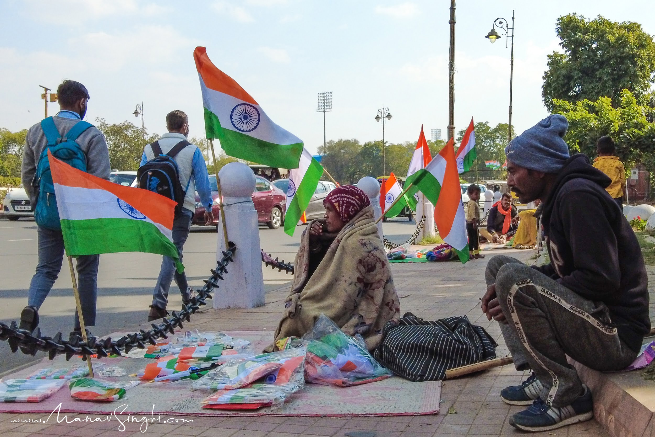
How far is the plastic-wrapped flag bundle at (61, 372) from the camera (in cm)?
438.7
